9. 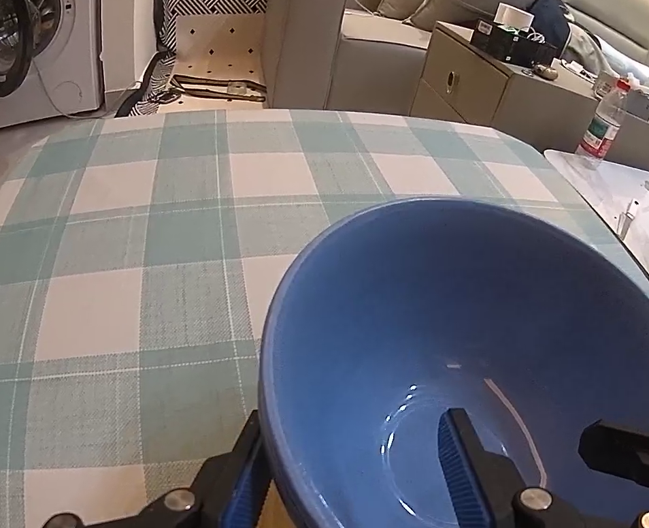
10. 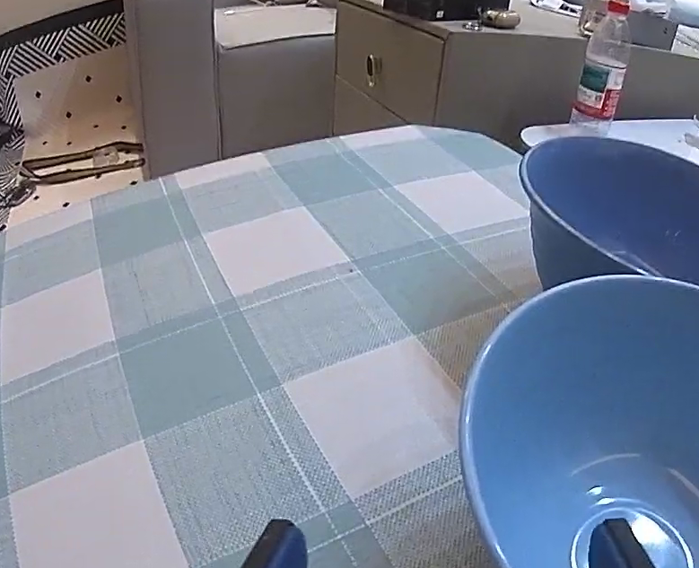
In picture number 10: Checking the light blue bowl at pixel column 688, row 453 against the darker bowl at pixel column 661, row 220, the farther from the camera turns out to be the darker bowl.
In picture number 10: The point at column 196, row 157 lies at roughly 1.324 m from the camera.
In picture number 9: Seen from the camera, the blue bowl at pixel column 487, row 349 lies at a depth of 0.181 m.
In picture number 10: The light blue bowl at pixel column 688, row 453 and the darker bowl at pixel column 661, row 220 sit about 0.177 m from each other.
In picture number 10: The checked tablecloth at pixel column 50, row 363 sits 0.276 m from the camera.
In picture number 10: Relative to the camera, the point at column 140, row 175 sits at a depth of 1.431 m.
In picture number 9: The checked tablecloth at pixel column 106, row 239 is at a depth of 0.300 m.
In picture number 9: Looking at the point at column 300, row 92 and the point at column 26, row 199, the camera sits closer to the point at column 26, row 199.
